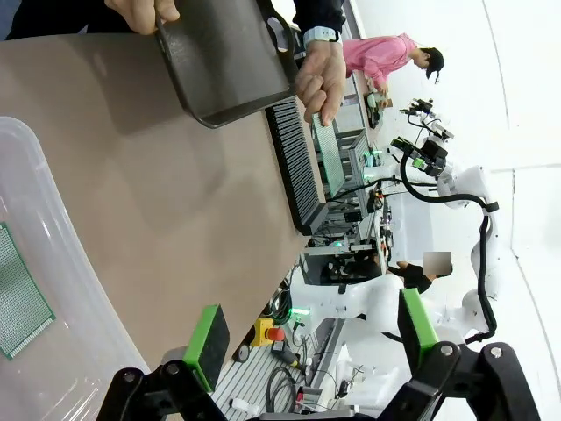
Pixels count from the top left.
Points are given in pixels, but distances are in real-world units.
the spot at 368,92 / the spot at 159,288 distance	2471 mm
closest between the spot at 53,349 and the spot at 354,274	the spot at 53,349
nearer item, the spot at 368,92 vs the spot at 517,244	the spot at 368,92
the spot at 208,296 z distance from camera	537 mm
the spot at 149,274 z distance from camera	423 mm
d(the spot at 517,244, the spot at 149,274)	5167 mm
